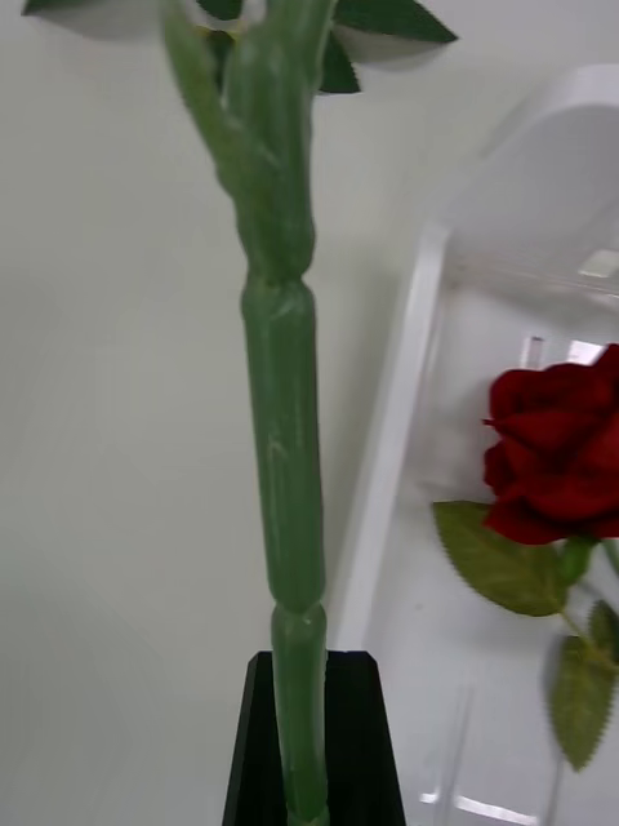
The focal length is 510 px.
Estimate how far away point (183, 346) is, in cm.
28.4
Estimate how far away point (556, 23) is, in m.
0.280
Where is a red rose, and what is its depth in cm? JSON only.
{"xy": [557, 454], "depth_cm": 20.1}
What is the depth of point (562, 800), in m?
0.238
